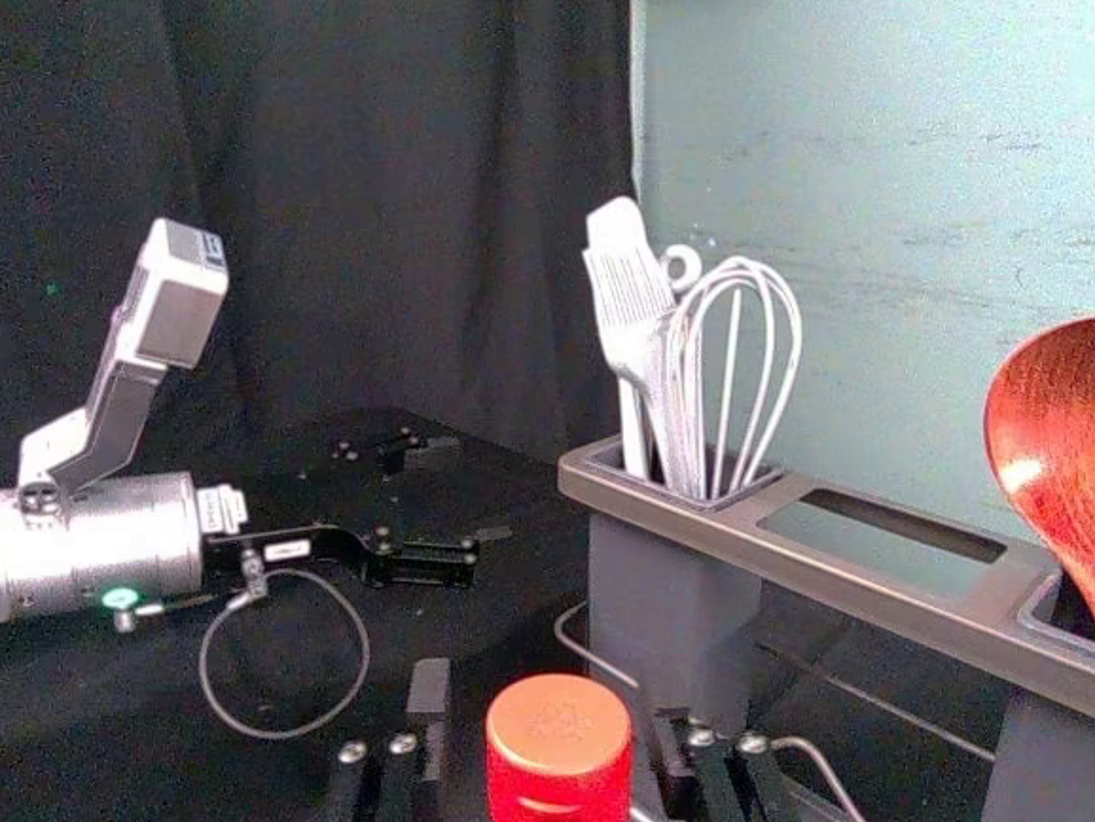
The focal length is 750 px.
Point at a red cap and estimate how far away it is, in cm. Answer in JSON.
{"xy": [557, 752], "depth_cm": 14.6}
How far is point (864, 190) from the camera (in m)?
0.71
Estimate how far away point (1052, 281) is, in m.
0.62
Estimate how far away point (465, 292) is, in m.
0.88
